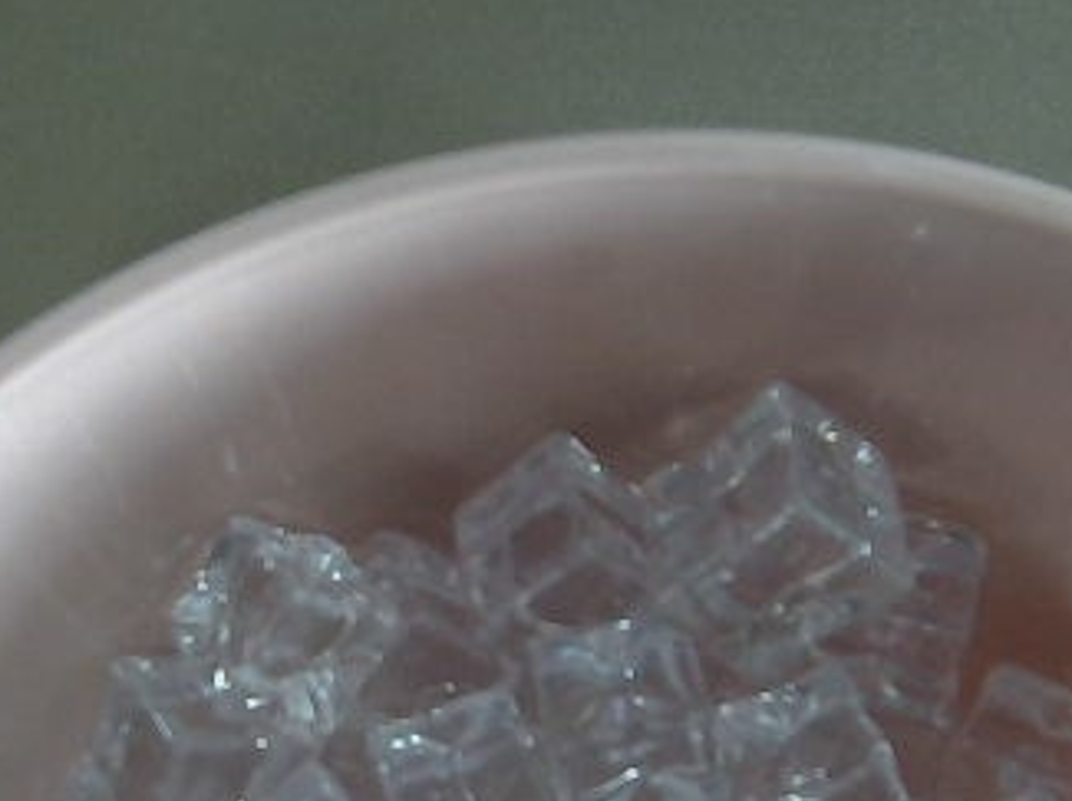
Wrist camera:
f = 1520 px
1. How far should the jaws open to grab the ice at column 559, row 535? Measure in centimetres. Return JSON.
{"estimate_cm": 2.2}
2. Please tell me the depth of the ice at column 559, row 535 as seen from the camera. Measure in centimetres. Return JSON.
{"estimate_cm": 18.0}
